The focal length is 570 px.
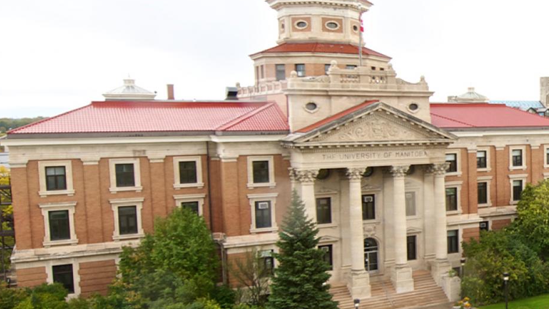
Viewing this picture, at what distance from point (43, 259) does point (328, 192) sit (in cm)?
1887

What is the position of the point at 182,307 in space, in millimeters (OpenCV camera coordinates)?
(-5143, 8616, 32097)

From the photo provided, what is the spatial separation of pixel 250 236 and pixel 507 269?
1781 centimetres

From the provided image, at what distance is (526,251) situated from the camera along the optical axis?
4043 cm

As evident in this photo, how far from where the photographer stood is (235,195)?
37.8 m

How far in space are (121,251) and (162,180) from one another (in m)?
5.26

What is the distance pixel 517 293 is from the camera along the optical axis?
127 ft

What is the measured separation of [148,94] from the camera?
49500 millimetres

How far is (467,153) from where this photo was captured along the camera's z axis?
44.1 metres

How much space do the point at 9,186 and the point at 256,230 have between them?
1796 cm

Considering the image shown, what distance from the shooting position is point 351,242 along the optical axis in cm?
3788

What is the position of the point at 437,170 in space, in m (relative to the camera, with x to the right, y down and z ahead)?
(11.82, 1.18, 40.30)

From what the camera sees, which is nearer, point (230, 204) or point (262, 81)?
point (230, 204)

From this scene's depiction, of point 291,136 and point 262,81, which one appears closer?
point 291,136

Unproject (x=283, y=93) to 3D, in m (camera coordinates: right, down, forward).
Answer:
(0.66, -4.18, 39.04)

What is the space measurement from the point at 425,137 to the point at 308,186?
361 inches

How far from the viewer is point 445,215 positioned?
4076 centimetres

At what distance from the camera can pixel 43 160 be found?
3616 centimetres

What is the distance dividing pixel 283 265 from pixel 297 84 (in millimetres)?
12463

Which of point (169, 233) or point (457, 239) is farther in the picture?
point (457, 239)

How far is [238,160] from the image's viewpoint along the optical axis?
37.9 metres
